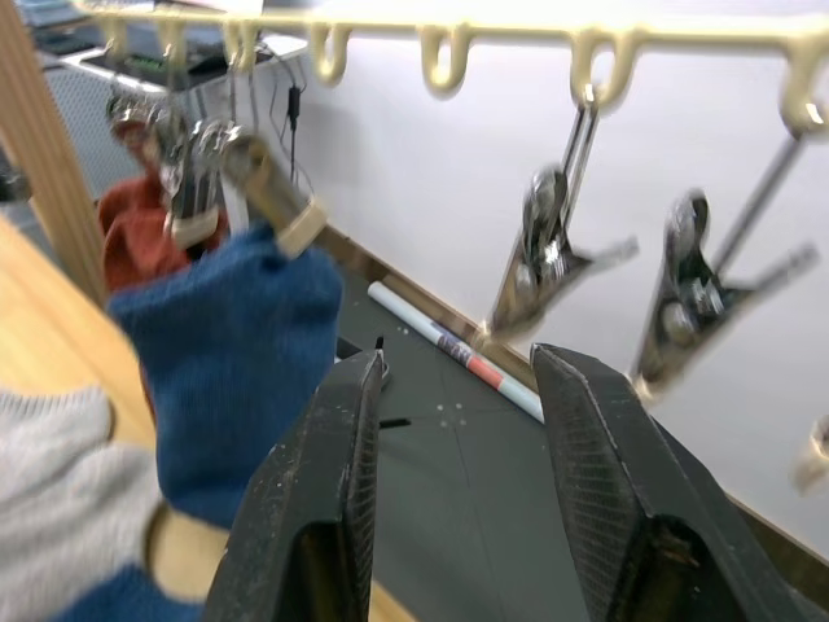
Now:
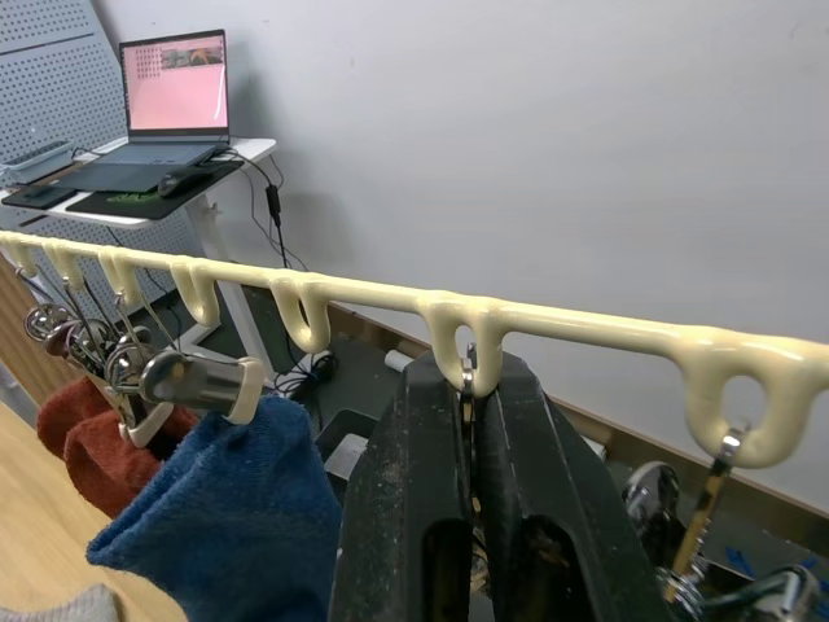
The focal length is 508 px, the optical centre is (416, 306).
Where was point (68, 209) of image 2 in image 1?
[83, 62]
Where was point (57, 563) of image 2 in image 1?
[55, 364]
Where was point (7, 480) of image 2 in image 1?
[8, 289]
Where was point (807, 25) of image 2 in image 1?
out of view
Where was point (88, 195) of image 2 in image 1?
[107, 52]
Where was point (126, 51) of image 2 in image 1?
out of view
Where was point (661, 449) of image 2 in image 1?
hidden
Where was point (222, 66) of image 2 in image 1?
out of view
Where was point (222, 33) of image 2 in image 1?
out of view
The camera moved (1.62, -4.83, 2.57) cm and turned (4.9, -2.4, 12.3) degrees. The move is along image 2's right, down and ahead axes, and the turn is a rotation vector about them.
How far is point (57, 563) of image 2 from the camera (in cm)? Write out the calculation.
In image 1: (55, 364)
Lens distortion: small
With the camera's turn undone = (55, 364) rotated by (-4.9, 2.4, -12.3) degrees = (104, 479)
Parallax in y = 479 - 563 = -84 px
Pixels from centre = 479 - 306 = 173 px
Depth = (focal length * move down - pixels from centre * move ahead) / parallax = (508 * (-4.83) - 173 * 2.57) / (-84) = (-2453.64 - 444.61) / (-84) = -2898.25 / (-84) = 34.5 cm
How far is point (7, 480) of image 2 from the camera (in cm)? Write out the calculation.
In image 1: (8, 289)
Lens distortion: small
With the camera's turn undone = (8, 289) rotated by (-4.9, 2.4, -12.3) degrees = (49, 415)
Parallax in y = 415 - 480 = -65 px
Pixels from centre = 415 - 306 = 109 px
Depth = (focal length * move down - pixels from centre * move ahead) / parallax = (508 * (-4.83) - 109 * 2.57) / (-65) = (-2453.64 - 280.13) / (-65) = -2733.77 / (-65) = 42.1 cm
